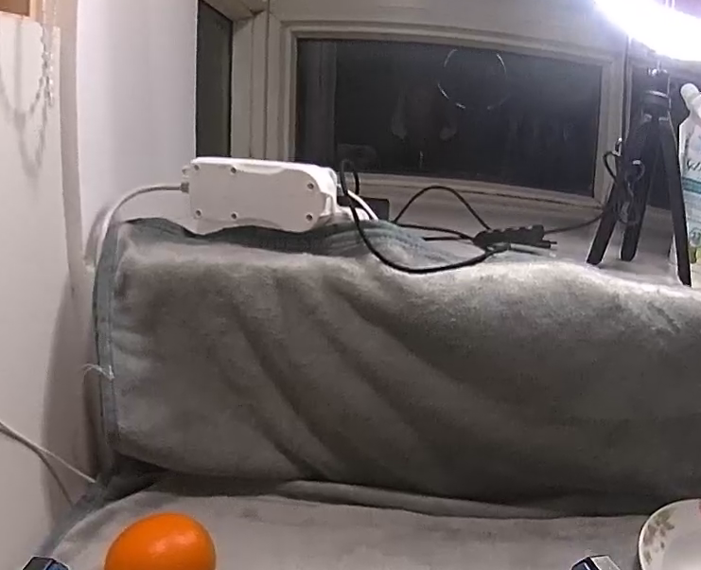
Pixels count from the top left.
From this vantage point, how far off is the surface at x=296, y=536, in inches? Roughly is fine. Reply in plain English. Relative to the camera, the surface at x=296, y=536 sits at a depth of 16 inches.
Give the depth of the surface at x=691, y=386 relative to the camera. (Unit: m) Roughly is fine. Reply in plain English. Measured from the camera, the surface at x=691, y=386 is 0.41 metres away.
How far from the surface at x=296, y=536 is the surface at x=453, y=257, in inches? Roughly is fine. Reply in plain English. The surface at x=296, y=536 lies at a distance from the surface at x=453, y=257 of about 10 inches.
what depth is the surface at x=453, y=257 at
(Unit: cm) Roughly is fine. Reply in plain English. The range from the camera to the surface at x=453, y=257 is 45 centimetres.
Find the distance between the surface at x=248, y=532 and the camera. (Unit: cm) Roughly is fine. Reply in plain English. Along the camera's viewing axis, the surface at x=248, y=532 is 41 centimetres out.
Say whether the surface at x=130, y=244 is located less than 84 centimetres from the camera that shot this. yes
